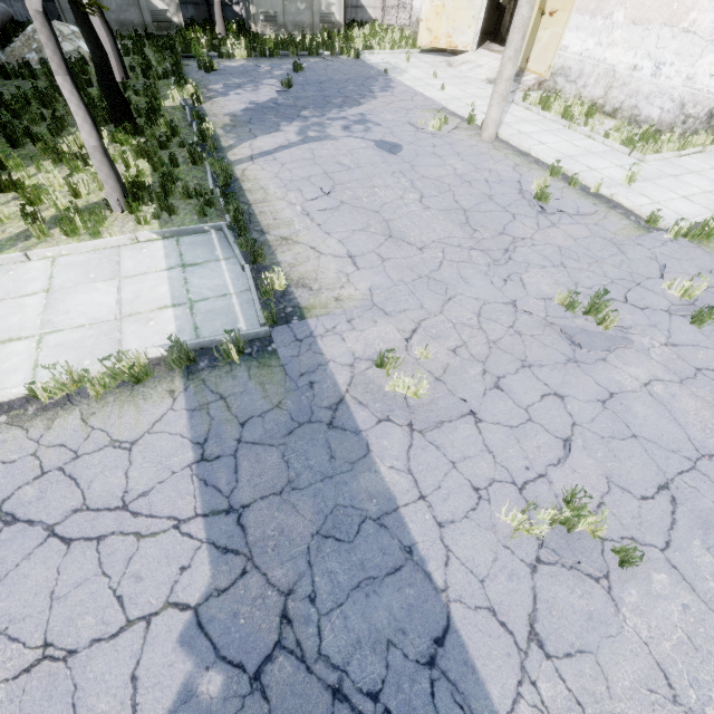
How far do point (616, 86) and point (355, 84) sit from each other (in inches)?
384

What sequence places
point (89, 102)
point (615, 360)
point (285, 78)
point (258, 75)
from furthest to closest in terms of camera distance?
1. point (258, 75)
2. point (285, 78)
3. point (89, 102)
4. point (615, 360)

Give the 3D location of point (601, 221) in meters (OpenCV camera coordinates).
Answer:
(5.54, -3.07, 8.08)

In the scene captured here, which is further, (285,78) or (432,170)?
(285,78)

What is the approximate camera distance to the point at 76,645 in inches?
114

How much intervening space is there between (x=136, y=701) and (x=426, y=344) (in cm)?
438

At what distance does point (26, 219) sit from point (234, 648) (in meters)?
7.83

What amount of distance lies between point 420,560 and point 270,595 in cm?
141

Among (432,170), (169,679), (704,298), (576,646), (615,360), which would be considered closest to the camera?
(169,679)

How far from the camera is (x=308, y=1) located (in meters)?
20.0

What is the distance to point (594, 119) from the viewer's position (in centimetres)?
1229

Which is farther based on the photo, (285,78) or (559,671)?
(285,78)

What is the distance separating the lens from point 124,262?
20.3ft

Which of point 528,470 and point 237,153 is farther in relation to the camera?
point 237,153

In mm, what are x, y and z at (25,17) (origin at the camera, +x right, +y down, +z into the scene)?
(-17548, -17961, 18875)

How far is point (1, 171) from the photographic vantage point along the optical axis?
26.7ft

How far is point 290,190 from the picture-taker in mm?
8266

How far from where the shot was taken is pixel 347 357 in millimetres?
5047

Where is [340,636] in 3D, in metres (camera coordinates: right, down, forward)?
(-0.14, 2.37, 3.03)

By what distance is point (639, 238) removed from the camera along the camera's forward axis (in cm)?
768

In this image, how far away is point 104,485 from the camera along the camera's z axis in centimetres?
373

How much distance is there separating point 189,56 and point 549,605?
2234 cm

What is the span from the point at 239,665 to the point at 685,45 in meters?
18.4
